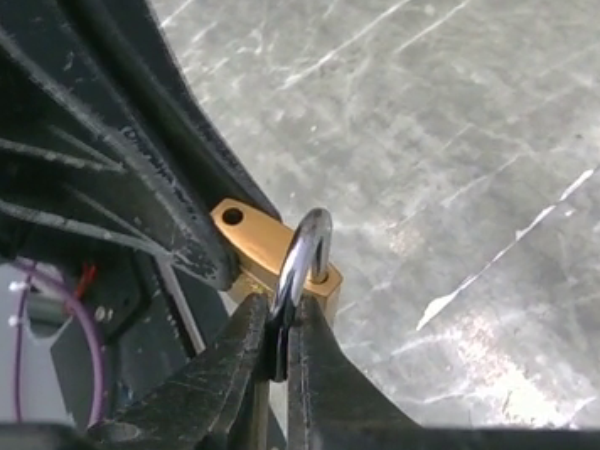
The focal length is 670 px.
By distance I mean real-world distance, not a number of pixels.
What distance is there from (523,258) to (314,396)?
0.804 feet

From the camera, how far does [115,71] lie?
0.16 metres

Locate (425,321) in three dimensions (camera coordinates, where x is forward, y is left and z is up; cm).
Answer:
(33.4, -6.3, -4.8)

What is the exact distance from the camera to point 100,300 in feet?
1.66

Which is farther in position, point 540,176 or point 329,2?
point 329,2

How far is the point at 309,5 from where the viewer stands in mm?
456

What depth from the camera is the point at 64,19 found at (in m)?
0.15

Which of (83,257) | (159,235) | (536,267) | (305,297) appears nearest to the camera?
(305,297)

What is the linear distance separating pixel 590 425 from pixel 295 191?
0.22m

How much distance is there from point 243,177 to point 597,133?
20.5 cm

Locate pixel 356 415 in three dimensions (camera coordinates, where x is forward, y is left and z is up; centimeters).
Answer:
(8.1, -0.7, -2.3)

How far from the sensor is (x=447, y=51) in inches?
14.56

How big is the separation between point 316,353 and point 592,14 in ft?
0.93

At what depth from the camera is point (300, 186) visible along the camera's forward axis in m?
0.41

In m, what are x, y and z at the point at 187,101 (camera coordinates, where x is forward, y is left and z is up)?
(0.165, 0.028, 0.031)

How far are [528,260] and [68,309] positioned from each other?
1.211ft

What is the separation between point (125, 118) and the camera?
15.6 centimetres

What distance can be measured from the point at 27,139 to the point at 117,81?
0.104ft

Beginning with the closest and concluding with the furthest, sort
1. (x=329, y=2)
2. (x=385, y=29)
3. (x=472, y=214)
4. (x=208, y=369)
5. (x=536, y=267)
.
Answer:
(x=208, y=369) → (x=536, y=267) → (x=472, y=214) → (x=385, y=29) → (x=329, y=2)

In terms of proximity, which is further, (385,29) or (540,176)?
(385,29)

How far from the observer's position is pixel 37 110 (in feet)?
0.58

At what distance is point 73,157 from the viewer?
0.17 meters

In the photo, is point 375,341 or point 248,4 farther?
point 248,4
